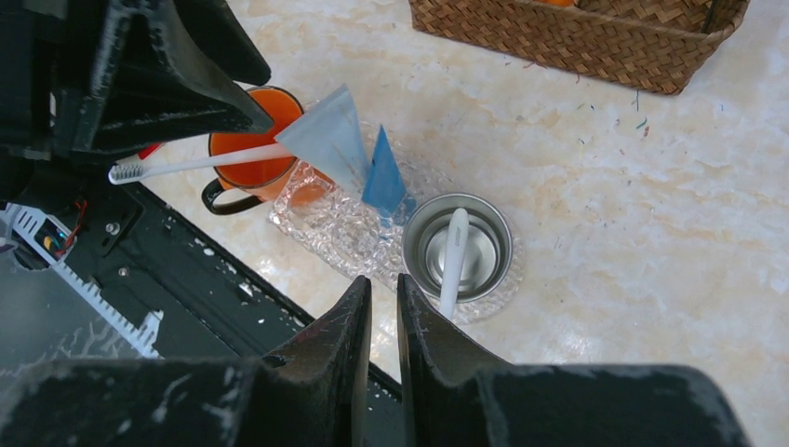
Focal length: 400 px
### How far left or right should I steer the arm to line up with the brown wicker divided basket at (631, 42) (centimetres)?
right: 18.6 centimetres

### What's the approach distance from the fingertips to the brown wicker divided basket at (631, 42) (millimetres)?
approximately 223 millimetres

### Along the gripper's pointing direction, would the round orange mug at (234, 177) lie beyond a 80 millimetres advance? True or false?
true

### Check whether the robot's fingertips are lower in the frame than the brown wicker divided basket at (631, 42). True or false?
true

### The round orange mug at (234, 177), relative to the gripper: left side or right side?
left

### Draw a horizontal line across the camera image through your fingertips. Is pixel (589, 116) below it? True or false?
false

